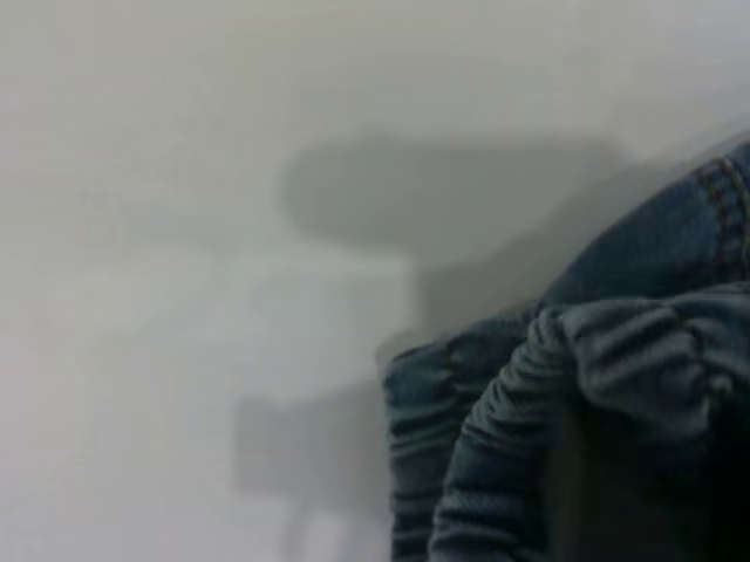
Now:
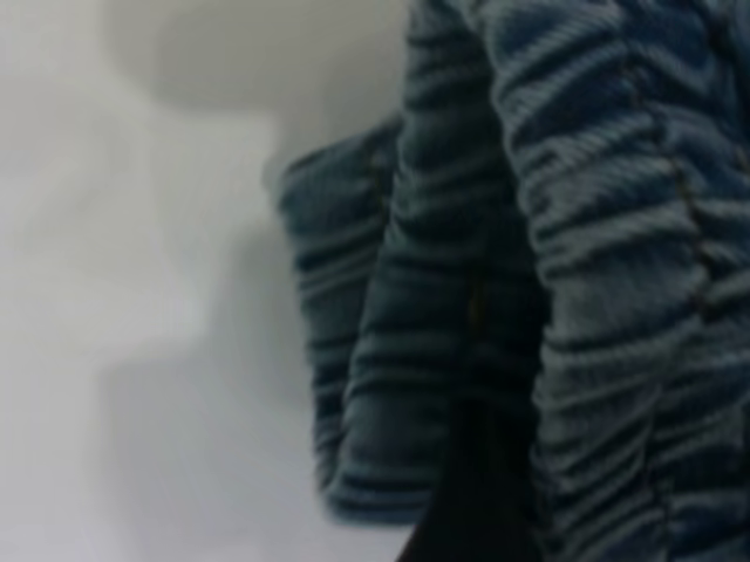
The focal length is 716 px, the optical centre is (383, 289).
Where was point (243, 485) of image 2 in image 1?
out of view
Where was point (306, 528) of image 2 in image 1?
out of view
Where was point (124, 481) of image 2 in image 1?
out of view
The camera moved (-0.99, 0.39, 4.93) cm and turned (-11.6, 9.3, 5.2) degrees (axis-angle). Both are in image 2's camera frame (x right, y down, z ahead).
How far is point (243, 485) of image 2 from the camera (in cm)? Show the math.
In image 1: out of view, so can't triangulate
Estimated depth ≈ 19.2 cm
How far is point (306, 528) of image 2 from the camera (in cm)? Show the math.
In image 1: out of view, so can't triangulate
Estimated depth ≈ 19.7 cm
